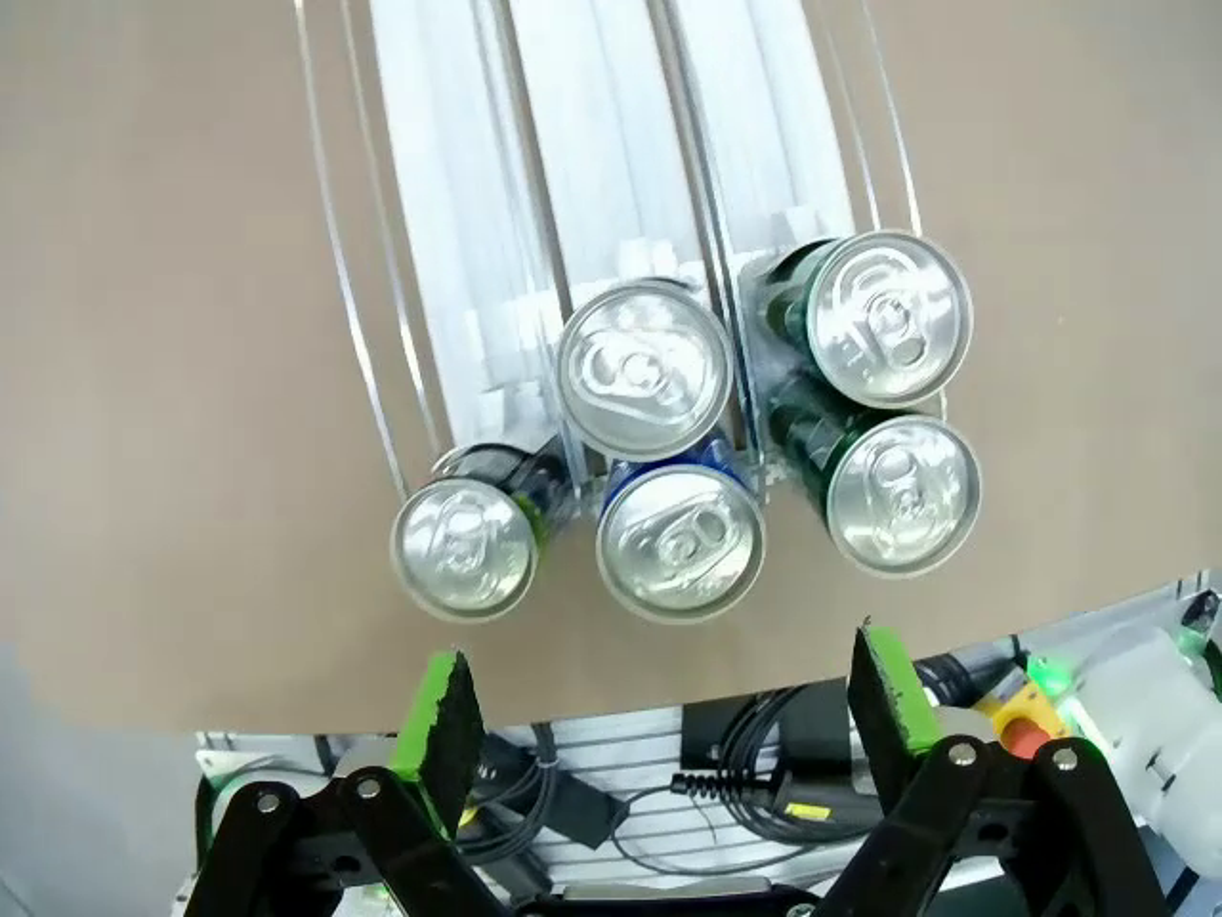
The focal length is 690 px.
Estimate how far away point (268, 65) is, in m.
0.297
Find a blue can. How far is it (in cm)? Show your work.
Pixel: (682, 541)
Edge pixels: (596, 542), (762, 542)
Apparent span = 762 − 596 = 166 px
True span ≈ 5.2 cm
Depth = focal length × true span / apparent span = 690 × 5.2 / 166 = 21.6 cm
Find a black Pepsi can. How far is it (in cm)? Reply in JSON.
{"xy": [468, 547], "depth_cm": 23.2}
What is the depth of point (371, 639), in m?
0.393
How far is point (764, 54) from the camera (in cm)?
28.5
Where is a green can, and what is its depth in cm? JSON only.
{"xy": [907, 493], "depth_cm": 20.3}
